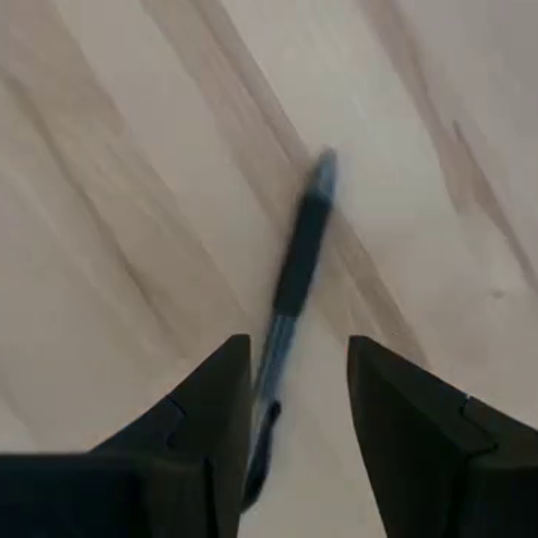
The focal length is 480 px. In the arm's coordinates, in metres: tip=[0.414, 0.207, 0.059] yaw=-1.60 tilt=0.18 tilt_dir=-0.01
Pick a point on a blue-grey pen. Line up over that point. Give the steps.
Blue-grey pen: pixel (316, 202)
Spot straight below the gripper: (281, 295)
Offset right in the image ≈ 0.011 m
Offset up in the image ≈ 0.031 m
Image right, in the arm's axes = (cos(yaw), sin(yaw)) = (cos(-1.60), sin(-1.60)) = (-0.029, -1.000)
Image up, in the arm's axes = (-sin(yaw), cos(yaw)) = (1.000, -0.029)
Move = offset right × image right + offset up × image up = 0.011 × (-0.029, -1.000) + 0.031 × (1.000, -0.029) = (0.031, -0.012) m
Target = tip + move = (0.414, 0.207) + (0.031, -0.012) = (0.445, 0.195) m
Length of the move = √(0.031² + (-0.012)²) = 0.033 m
Lined up before the move (within 0.02 m)? 0.033 ≥ 0.02, so no
